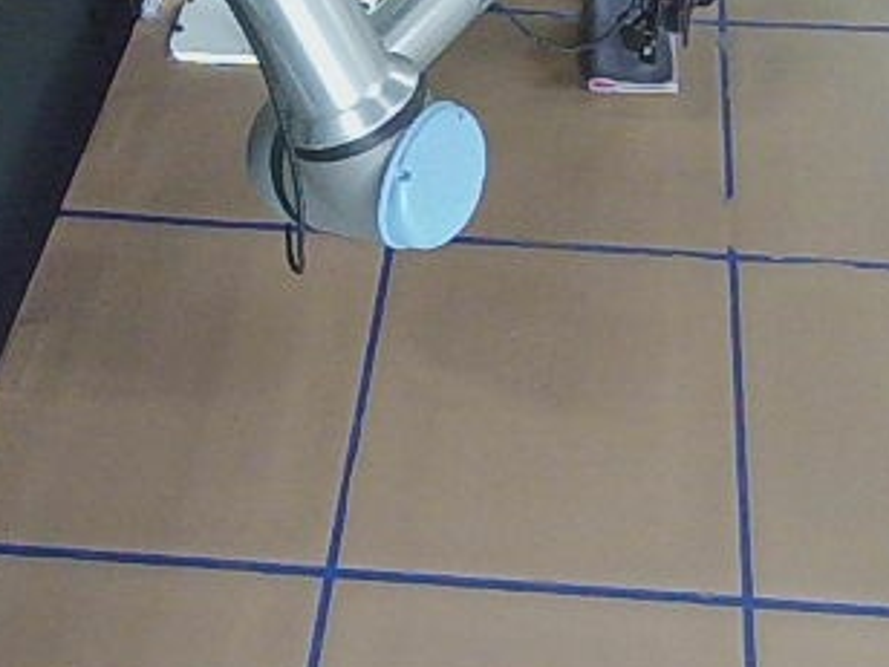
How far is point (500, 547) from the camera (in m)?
1.035
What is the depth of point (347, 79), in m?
0.773
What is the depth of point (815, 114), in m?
1.365
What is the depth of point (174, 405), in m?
1.124
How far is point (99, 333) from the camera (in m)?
1.177
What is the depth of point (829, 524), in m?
1.052
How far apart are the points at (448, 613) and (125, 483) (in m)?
0.356
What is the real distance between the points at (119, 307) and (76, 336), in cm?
5.4
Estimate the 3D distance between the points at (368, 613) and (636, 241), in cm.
51.5
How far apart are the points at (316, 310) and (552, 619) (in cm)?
43.2
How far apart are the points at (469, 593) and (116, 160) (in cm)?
70.1
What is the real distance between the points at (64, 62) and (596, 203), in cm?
77.7
